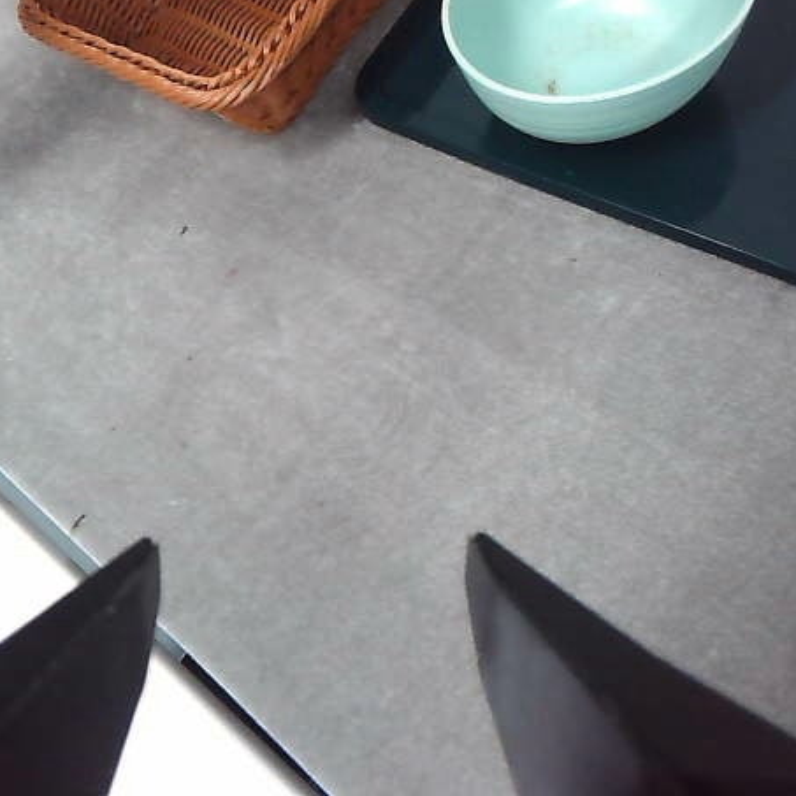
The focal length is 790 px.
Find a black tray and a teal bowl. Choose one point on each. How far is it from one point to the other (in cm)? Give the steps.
Black tray: at (745, 176), depth ≈ 32.0 cm
Teal bowl: at (582, 48), depth ≈ 36.9 cm
Gap in the image plane ≈ 8.7 cm
Depth gap = 36.9 − 32.0 = 4.9 cm
Total distance = √(gap in the image plane² + depth gap²) = √(8.7² + 4.9²) = 10.0 cm
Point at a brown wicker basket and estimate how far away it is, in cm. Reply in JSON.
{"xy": [234, 36], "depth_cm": 45.4}
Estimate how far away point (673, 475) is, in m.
0.287
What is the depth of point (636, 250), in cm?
32.7
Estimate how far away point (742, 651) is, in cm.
25.8
